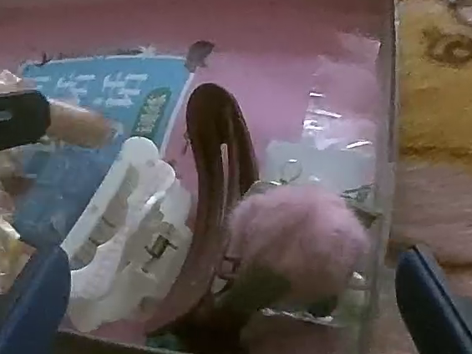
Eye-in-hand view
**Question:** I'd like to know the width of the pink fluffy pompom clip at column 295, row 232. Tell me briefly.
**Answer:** Around 38 mm across.

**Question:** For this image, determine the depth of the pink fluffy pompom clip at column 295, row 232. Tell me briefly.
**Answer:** Maybe 137 mm.

